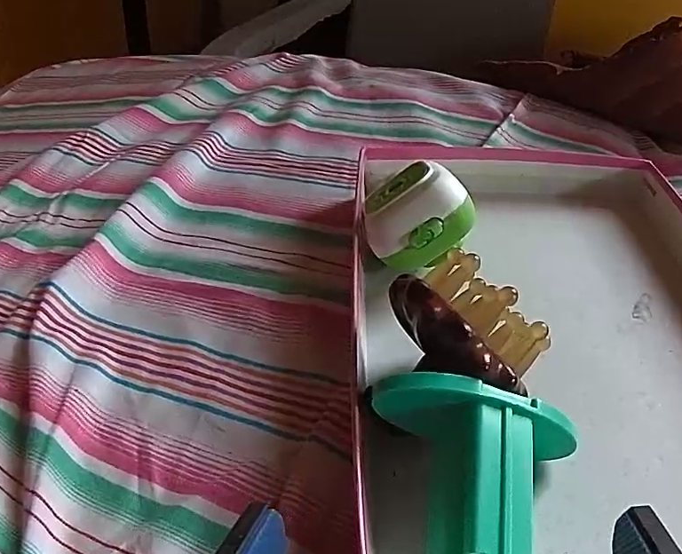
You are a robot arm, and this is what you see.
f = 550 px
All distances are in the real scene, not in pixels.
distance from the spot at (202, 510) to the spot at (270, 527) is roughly 9.0 cm
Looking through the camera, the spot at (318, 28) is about 97.3 cm away.
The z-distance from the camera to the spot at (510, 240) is 28.9 cm.
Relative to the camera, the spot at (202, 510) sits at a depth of 18.0 cm.
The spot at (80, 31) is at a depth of 93.5 cm.
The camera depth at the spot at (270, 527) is 10.4 cm.
